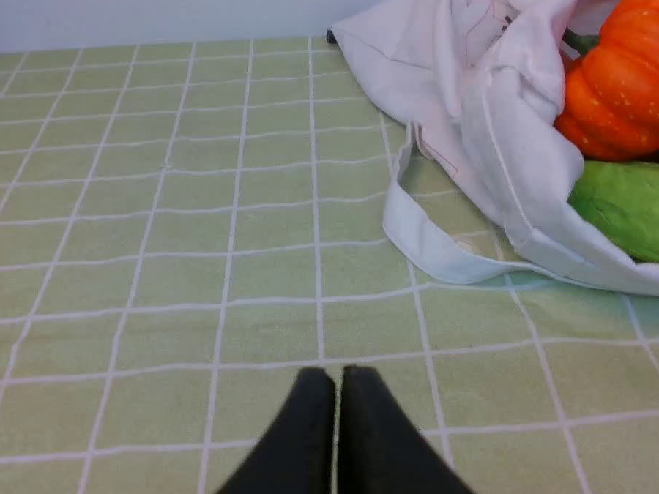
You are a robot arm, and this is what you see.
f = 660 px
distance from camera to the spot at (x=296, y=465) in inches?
~3.2 inches.
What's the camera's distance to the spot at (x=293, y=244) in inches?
~14.2 inches.
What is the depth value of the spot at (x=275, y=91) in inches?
~19.2 inches.
